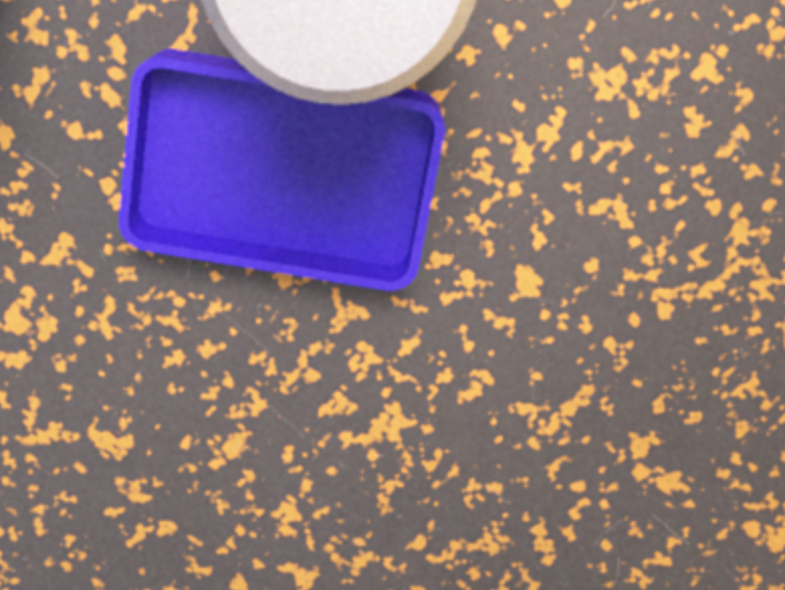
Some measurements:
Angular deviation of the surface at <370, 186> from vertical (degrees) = 90
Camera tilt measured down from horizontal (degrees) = 69
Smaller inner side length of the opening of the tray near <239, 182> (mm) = 61
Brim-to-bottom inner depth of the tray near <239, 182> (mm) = 18
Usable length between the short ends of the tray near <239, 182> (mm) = 99
